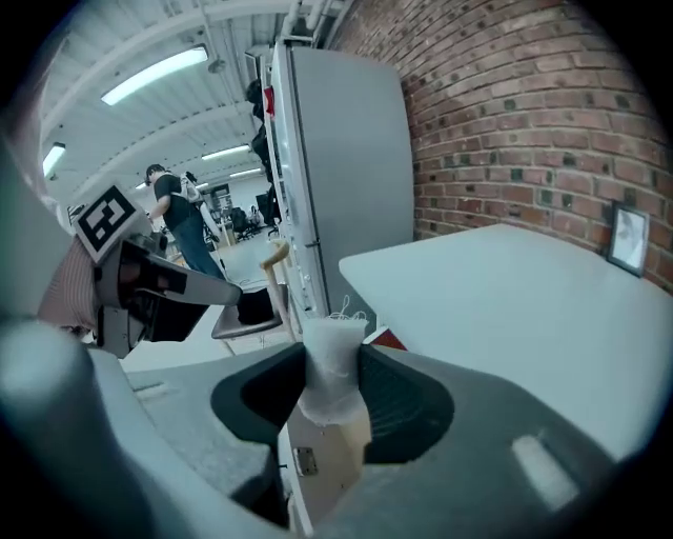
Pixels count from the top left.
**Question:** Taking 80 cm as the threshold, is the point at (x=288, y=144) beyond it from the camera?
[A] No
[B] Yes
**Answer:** A

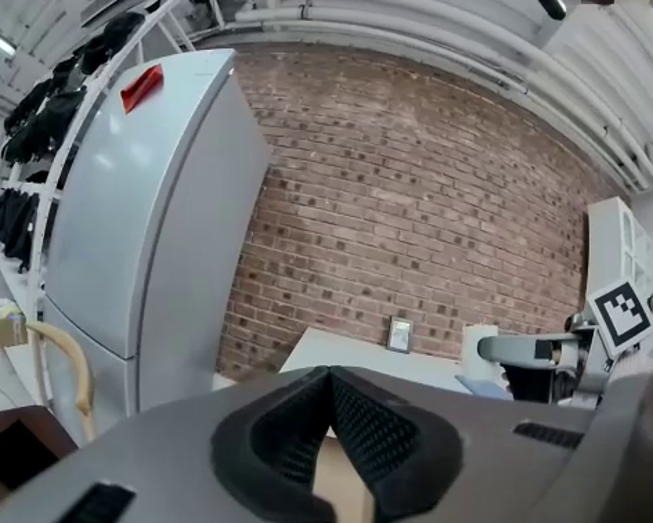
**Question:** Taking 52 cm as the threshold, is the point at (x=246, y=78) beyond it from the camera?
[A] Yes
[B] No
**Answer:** A

